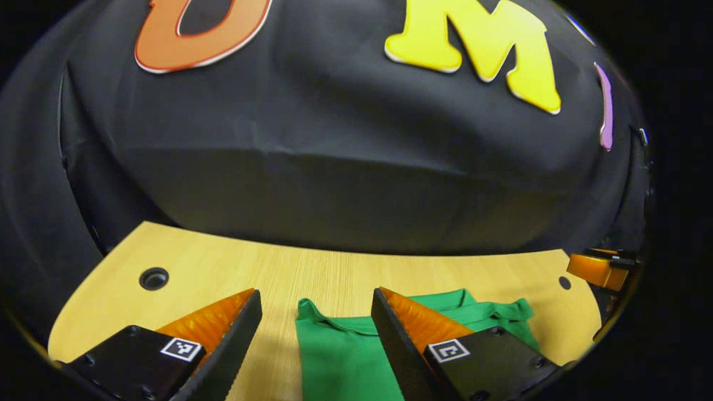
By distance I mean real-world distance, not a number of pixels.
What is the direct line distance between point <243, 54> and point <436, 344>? Approx. 37.2 centimetres.
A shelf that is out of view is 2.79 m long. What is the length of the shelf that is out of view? The shelf is 2.79 m long.
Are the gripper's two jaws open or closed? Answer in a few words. Open, with a gap between
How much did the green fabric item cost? The photo can't show what the green fabric item cost.
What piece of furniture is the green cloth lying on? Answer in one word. Table
